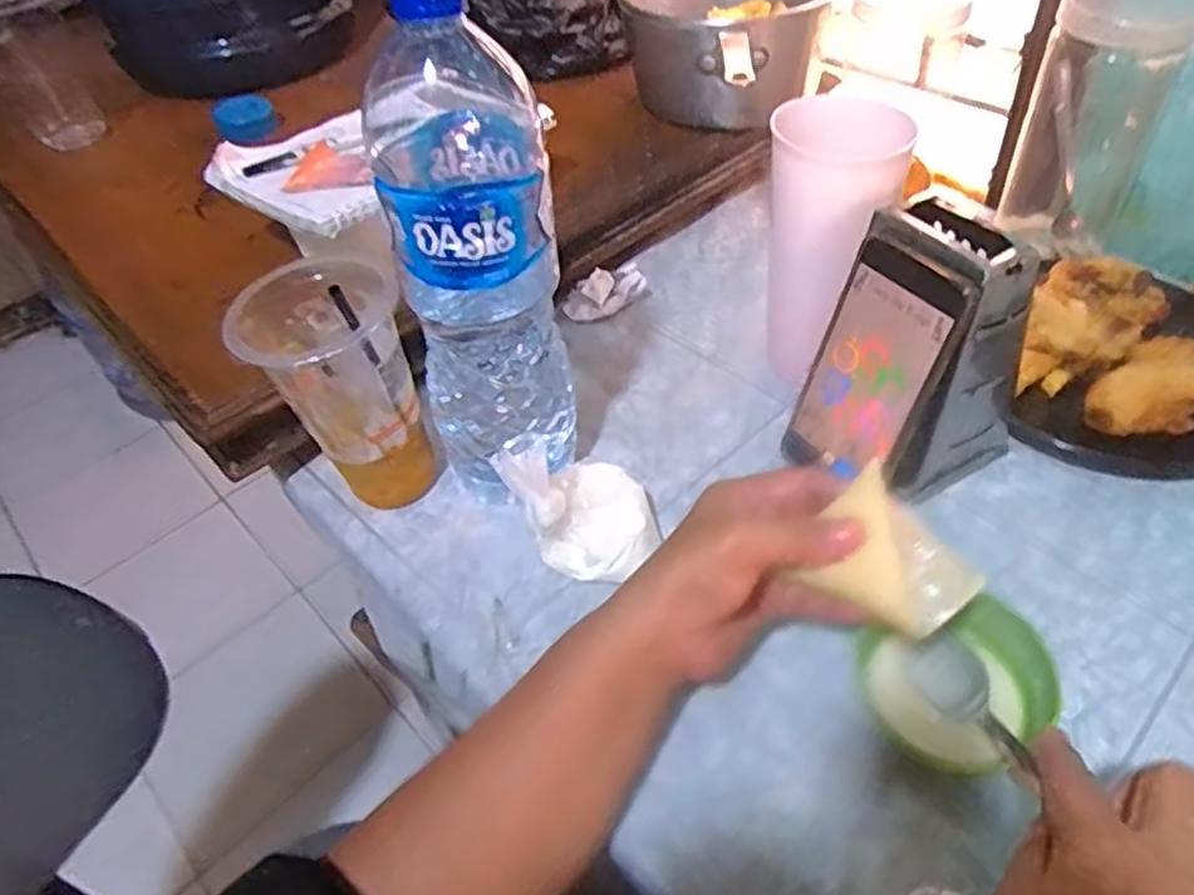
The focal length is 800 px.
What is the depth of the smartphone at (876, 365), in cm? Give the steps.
Opposite edges: (904, 246), (811, 462)
Actual size parallel to the image plane ≈ 14.3 cm
Apparent size = √((904 - 811)² + (462 - 246)²) = 235 px
Depth = focal length × actual size / apparent size = 800 × 14.3 / 235 = 48.7 cm
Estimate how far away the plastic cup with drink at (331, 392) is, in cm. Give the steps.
Opposite edges: (254, 281), (433, 486)
Actual size parallel to the image plane ≈ 16.6 cm
Apparent size = √((433 - 254)² + (486 - 281)²) = 272 px
Depth = focal length × actual size / apparent size = 800 × 16.6 / 272 = 48.8 cm
